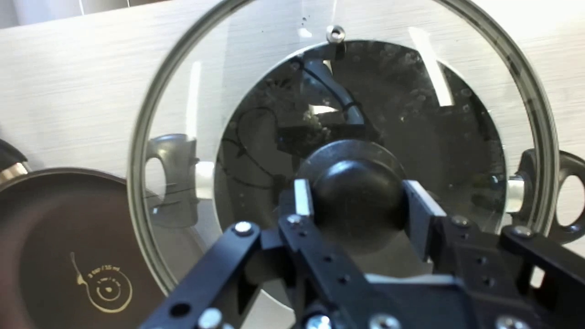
Q: what depth is the surface at (x=159, y=25) at
A: 36.9 centimetres B: 53.3 centimetres C: 17.7 centimetres D: 25.6 centimetres
A: A
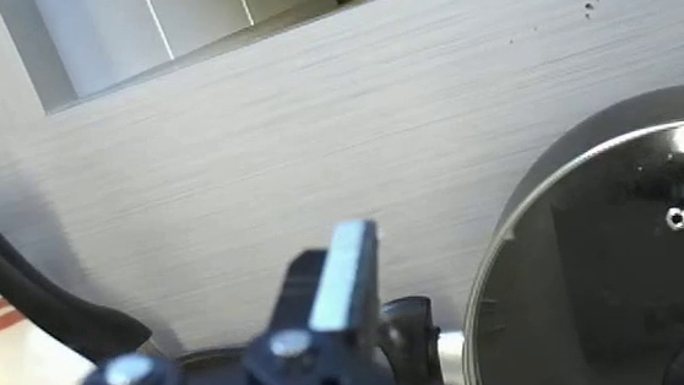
Q: what depth is the surface at (x=291, y=183) at
A: 57.2 centimetres B: 30.9 centimetres C: 16.7 centimetres
A: A
